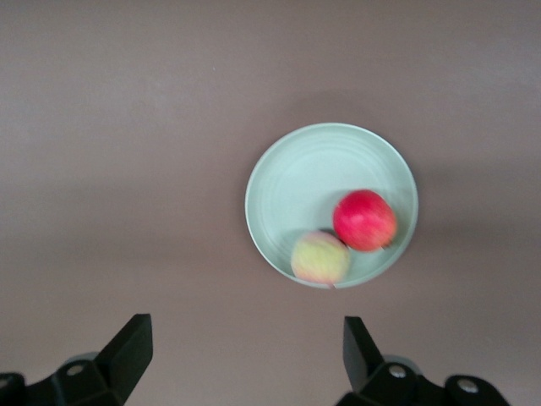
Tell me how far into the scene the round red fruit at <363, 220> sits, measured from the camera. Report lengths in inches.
15.2 in
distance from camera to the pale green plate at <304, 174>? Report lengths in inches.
17.6 in
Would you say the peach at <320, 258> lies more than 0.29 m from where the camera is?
yes
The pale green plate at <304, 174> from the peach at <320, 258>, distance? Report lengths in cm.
11.7 cm
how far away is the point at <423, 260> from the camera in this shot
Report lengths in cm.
46.1 cm
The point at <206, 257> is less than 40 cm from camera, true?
no
